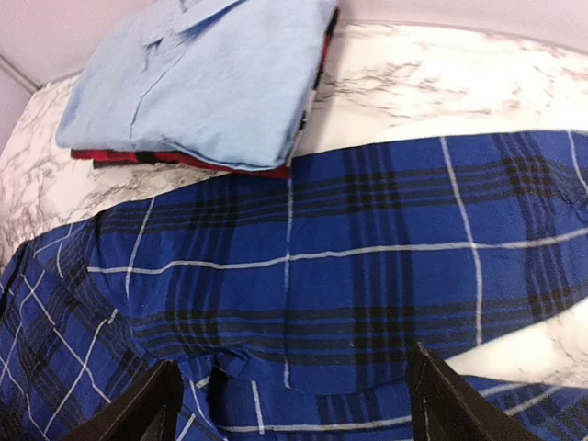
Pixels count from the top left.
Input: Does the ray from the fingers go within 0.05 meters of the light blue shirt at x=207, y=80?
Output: No
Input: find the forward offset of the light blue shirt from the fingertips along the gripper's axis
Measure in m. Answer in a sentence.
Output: For the fingertips to be even with the light blue shirt, the arm must advance 0.180 meters.
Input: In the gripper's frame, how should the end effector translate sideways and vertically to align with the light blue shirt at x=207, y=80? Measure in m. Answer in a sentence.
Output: To center the light blue shirt at x=207, y=80 on the tool axis, the gripper moves 0.060 meters left and 0.085 meters up.
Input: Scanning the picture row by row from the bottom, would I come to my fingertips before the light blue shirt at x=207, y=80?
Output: Yes.
